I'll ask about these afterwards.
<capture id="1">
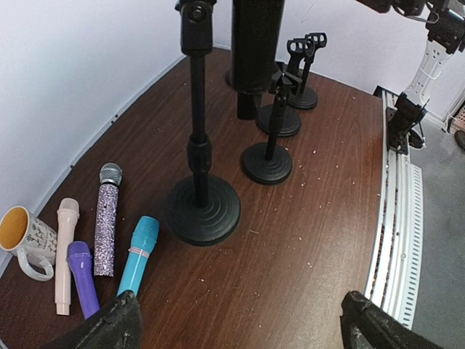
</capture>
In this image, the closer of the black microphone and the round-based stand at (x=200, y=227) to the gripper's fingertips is the black microphone.
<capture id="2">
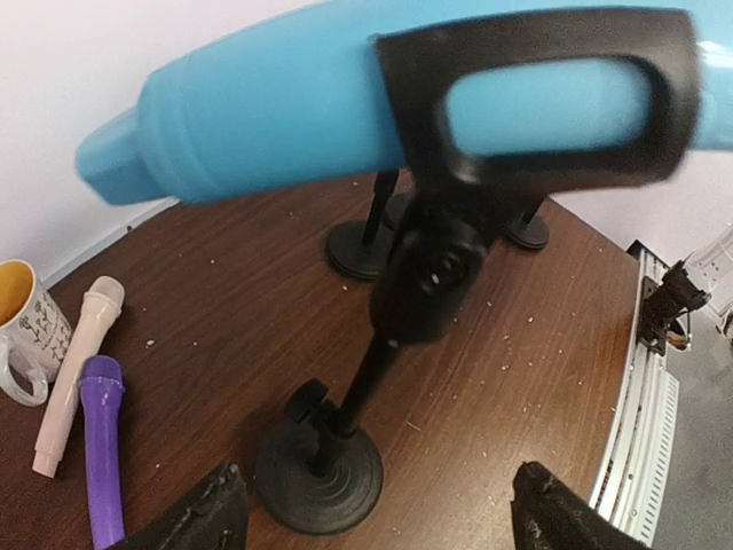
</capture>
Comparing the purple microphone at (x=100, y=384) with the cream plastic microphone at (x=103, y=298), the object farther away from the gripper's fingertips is the cream plastic microphone.
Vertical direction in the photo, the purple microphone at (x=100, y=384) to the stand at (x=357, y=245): up.
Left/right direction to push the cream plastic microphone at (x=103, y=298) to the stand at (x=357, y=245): right.
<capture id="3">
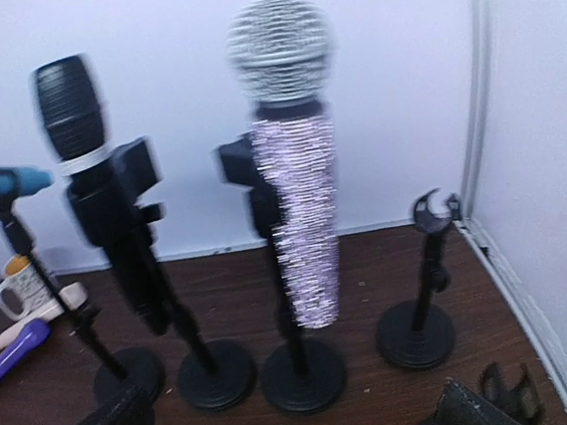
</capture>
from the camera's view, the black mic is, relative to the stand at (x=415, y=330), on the left.
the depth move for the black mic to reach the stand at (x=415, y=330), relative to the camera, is farther
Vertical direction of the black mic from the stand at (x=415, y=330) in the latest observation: up
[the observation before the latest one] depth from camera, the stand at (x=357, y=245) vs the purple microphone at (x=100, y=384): farther
